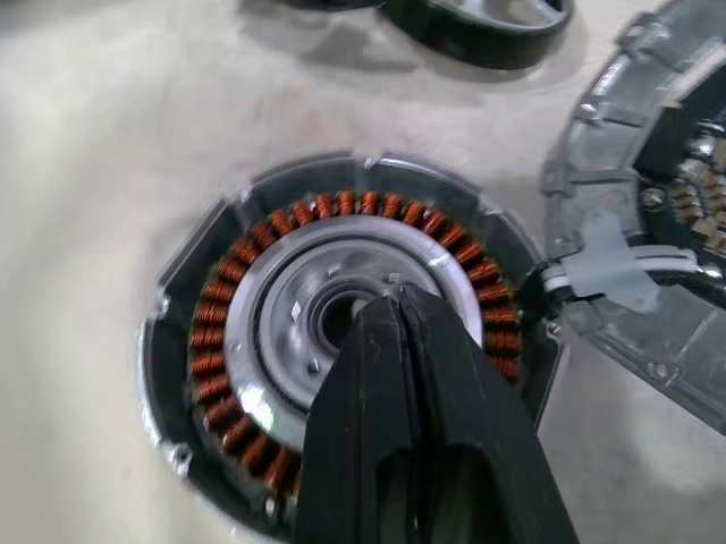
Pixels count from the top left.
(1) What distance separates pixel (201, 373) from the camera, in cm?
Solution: 10 centimetres
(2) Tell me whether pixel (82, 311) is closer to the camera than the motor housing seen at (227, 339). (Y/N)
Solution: N
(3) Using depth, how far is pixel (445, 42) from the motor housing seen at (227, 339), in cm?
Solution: 13 centimetres
